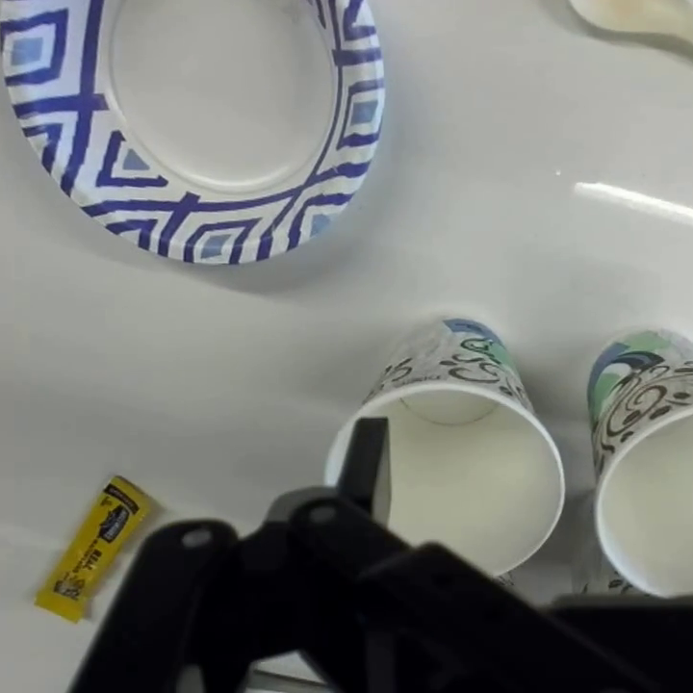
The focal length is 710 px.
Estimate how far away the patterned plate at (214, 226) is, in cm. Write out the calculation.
Actual span ≈ 14.7 cm
Edges: (22, 132), (382, 132)
Apparent span = 382 − 22 = 360 px
Depth = focal length × actual span ÷ apparent span = 710 × 14.7 ÷ 360 = 29.0 cm
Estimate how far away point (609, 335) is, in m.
0.354
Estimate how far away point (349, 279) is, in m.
0.346
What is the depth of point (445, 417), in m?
0.372
